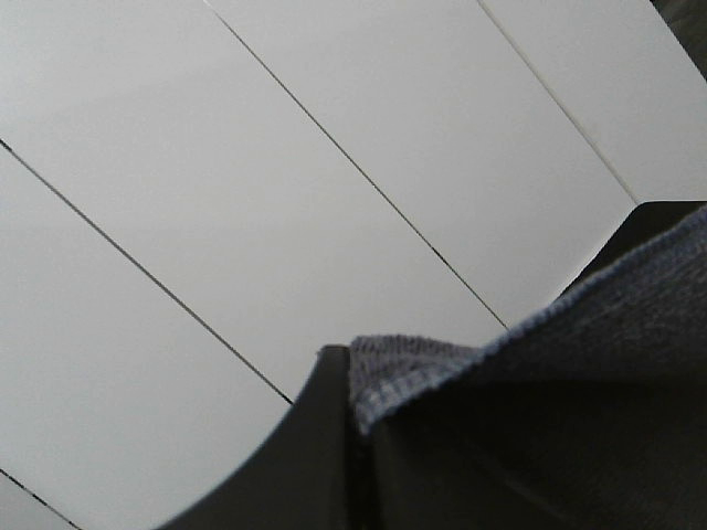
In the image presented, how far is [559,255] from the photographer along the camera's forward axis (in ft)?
3.898

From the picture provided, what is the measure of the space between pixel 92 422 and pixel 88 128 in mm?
529

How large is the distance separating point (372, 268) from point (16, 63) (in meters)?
0.718

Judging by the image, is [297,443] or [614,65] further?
[614,65]

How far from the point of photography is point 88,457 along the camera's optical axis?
1010 mm

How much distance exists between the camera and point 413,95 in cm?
108.4

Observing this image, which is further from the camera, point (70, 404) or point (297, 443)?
point (70, 404)

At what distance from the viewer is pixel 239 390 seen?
3.497 feet

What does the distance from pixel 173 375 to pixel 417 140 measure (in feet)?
2.149

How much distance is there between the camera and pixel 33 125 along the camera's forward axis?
36.49 inches

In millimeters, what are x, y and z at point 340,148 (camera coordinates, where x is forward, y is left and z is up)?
(1063, 21, 180)

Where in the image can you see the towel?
(420, 370)

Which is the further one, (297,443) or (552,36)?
(552,36)

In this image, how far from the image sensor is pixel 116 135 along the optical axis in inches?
38.02

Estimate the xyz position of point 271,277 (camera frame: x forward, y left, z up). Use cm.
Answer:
(106.0, 15.6, -7.2)

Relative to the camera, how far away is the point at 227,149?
1016 mm

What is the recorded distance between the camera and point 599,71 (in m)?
1.161
